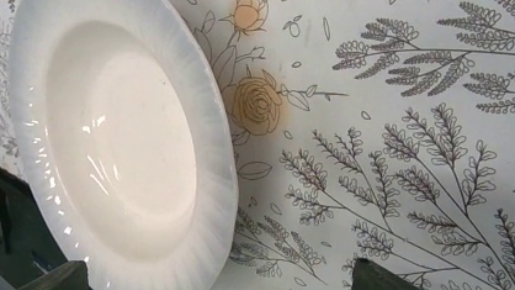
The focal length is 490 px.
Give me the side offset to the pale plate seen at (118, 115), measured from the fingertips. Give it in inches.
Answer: left: 2.3 inches
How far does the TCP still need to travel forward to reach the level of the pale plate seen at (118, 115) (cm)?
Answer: 13.3 centimeters
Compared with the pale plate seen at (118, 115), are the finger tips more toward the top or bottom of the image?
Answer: bottom
